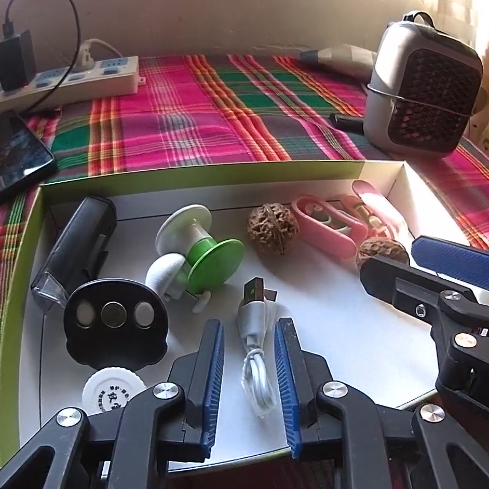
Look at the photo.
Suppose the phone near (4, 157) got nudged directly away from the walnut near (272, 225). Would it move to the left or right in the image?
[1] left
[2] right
1
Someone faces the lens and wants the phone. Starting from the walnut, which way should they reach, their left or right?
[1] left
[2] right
2
